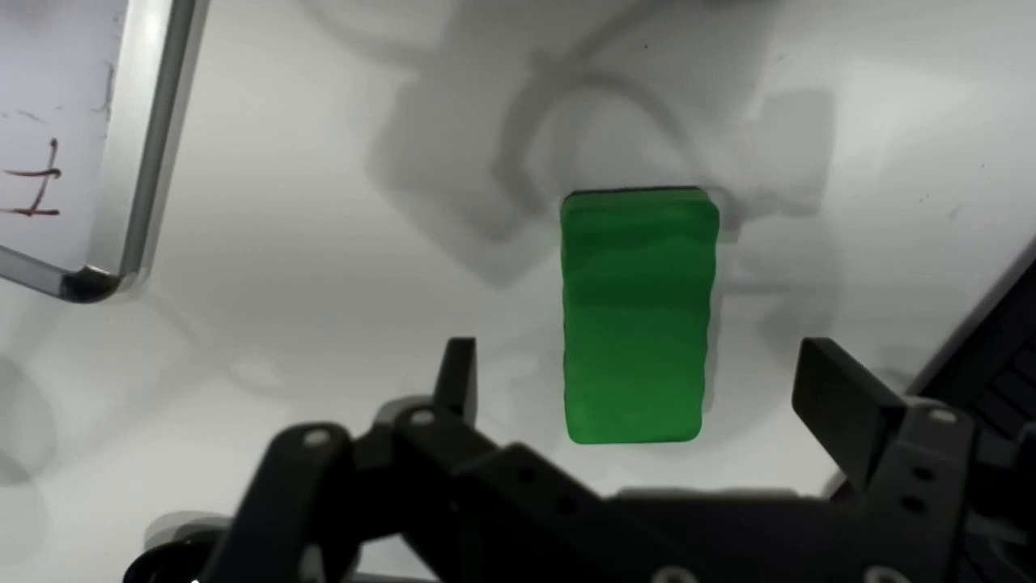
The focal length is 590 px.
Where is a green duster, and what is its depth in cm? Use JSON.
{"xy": [635, 316], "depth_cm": 22.1}
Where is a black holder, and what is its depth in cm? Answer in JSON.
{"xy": [1008, 357], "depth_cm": 22.5}
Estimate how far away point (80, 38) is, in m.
0.20
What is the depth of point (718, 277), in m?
0.24
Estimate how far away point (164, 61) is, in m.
0.20
